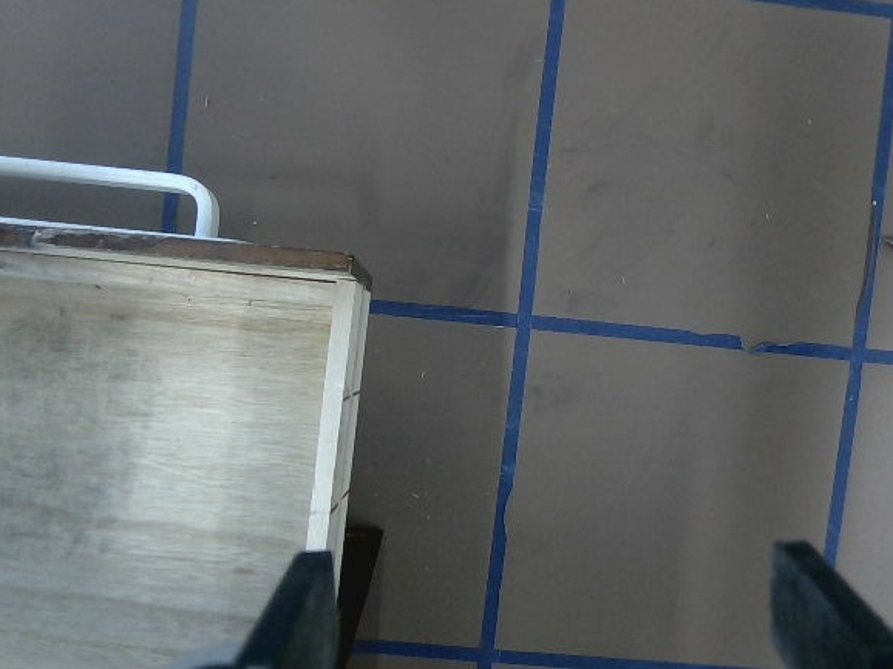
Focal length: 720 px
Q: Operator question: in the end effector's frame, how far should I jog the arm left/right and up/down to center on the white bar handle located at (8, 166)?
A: 24.6 centimetres left; 10.3 centimetres up.
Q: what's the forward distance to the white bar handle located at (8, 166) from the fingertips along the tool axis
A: About 18.9 centimetres.
